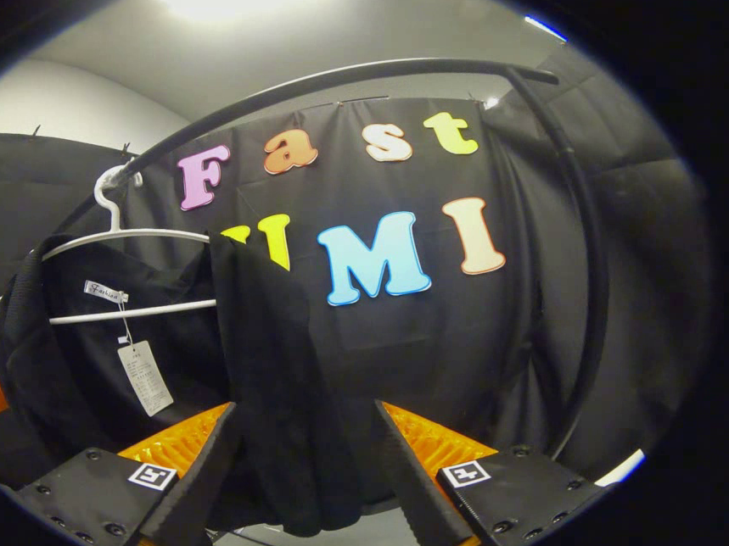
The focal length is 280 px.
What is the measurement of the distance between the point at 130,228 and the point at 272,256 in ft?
2.706

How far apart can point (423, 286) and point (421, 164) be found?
521mm

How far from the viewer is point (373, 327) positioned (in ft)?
2.800

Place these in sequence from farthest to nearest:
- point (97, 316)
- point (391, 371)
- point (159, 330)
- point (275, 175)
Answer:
point (275, 175) > point (391, 371) > point (159, 330) > point (97, 316)

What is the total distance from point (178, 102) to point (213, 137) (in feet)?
6.936

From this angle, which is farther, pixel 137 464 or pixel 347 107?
pixel 347 107

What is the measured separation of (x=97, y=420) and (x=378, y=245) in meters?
0.879

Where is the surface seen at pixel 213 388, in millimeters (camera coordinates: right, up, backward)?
(-182, -165, -271)

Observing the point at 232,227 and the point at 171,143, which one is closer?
the point at 171,143

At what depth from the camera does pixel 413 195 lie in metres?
0.927

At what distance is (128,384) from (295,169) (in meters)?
1.019

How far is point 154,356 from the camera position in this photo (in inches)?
8.77

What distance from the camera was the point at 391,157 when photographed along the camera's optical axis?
96.4cm

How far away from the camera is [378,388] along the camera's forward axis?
80.6cm

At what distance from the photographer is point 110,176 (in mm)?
188

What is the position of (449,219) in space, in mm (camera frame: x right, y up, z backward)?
(299, 210, -894)

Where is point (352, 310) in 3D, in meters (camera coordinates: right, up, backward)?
(-0.037, -0.138, -0.872)

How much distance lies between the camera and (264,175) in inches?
39.54

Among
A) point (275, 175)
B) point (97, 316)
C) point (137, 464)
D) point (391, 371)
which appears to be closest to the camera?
point (137, 464)

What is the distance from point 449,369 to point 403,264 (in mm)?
414

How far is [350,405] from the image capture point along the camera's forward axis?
0.795 metres

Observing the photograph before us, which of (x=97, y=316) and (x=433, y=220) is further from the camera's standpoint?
(x=433, y=220)

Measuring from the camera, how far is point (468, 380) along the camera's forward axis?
0.799m
